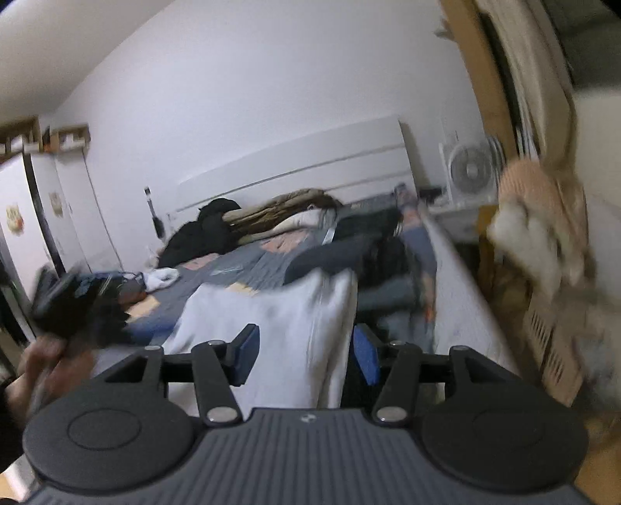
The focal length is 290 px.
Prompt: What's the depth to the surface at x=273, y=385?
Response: 0.219 m

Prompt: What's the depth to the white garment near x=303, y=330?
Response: 0.270 m

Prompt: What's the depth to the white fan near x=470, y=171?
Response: 1.282 m

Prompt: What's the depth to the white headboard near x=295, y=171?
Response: 1.774 m

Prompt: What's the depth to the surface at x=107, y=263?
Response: 2.524 m

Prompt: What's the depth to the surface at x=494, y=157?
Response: 1.216 m

